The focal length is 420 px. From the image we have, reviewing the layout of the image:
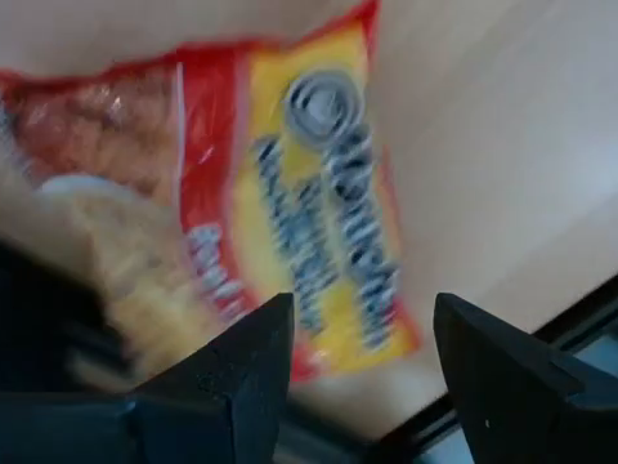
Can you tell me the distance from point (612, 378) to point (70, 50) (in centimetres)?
16.3

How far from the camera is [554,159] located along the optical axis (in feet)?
0.551

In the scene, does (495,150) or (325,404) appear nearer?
(495,150)

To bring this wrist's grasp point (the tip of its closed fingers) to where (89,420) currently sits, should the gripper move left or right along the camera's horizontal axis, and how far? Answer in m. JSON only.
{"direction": "left", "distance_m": 0.033}

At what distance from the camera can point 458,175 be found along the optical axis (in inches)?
6.62

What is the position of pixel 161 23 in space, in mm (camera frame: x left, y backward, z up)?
(46, -133, 65)

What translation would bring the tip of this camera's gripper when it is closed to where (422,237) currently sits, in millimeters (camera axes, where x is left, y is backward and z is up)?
(-36, -74, 18)

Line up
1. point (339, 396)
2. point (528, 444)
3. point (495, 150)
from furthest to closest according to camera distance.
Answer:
point (339, 396) → point (495, 150) → point (528, 444)

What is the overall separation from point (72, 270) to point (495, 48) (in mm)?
185

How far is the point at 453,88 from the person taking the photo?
15.0 cm

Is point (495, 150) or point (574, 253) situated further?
point (574, 253)

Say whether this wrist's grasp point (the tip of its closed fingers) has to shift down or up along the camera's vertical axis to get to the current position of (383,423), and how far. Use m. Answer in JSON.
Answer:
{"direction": "down", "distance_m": 0.096}

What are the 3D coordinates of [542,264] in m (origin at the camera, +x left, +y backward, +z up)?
(-0.113, -0.196, -0.016)

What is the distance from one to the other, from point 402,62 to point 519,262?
0.112 m

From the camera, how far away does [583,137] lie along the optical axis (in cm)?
16.4

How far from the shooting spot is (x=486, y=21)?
0.139 m

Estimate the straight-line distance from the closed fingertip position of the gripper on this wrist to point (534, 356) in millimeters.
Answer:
47

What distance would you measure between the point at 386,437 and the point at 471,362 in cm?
20.3

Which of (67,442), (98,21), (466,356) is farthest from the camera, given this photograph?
(98,21)

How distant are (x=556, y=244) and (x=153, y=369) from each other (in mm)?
190

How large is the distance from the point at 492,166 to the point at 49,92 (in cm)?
16.2

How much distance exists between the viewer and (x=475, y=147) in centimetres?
16.2

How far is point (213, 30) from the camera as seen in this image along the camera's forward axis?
0.135m

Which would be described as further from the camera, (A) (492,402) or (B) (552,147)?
(B) (552,147)

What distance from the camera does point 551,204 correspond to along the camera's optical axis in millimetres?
179

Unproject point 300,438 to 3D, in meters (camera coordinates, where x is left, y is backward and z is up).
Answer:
(0.005, -0.233, -0.116)

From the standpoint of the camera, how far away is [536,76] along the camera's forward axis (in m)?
0.150
